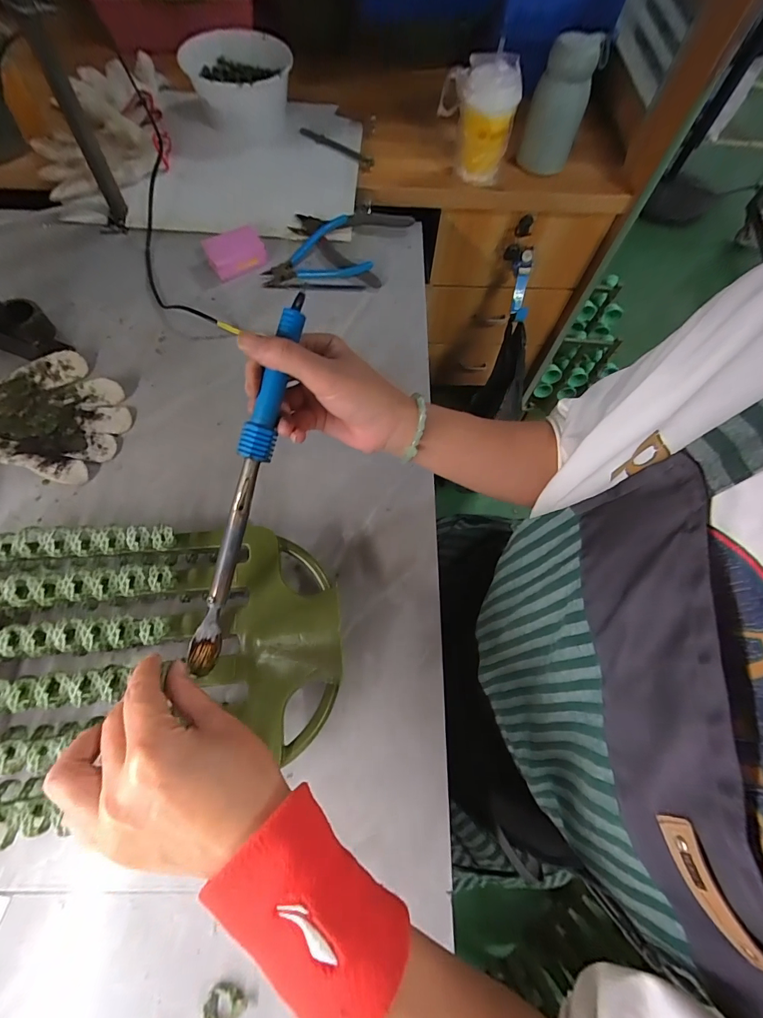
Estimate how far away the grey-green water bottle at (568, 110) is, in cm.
59.6
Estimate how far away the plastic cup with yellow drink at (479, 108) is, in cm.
60.6
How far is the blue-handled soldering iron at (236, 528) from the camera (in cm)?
30.3
